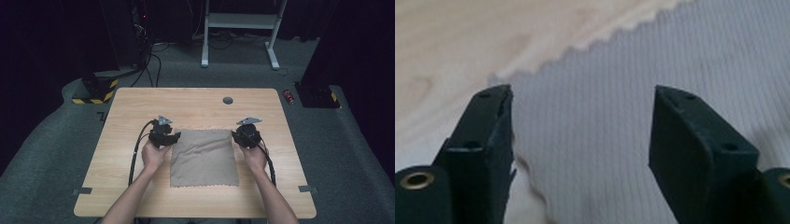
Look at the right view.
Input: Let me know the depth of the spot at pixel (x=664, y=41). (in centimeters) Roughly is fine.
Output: 19 centimeters
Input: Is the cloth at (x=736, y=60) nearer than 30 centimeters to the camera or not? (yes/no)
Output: yes
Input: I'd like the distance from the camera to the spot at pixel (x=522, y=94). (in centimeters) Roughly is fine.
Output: 17 centimeters
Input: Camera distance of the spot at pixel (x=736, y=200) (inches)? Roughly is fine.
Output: 3 inches
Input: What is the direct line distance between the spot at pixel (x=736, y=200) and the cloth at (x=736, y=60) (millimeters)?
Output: 132 millimeters
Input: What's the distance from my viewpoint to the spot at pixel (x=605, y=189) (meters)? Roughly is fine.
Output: 0.15 meters
